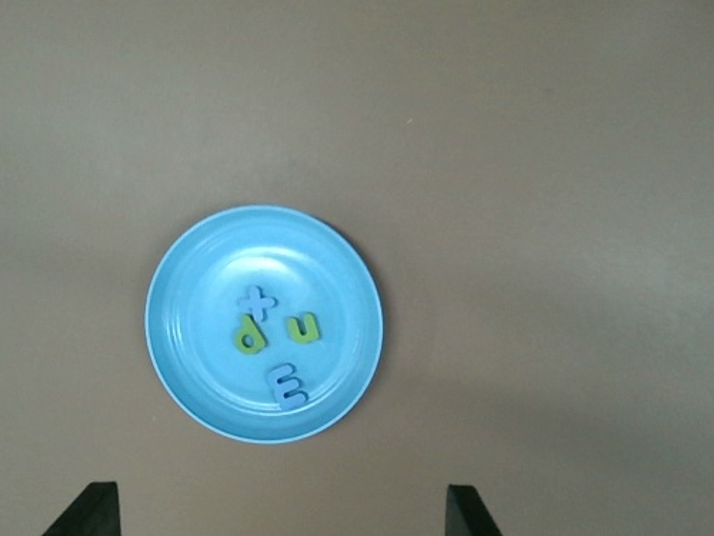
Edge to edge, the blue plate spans 7.8 inches.
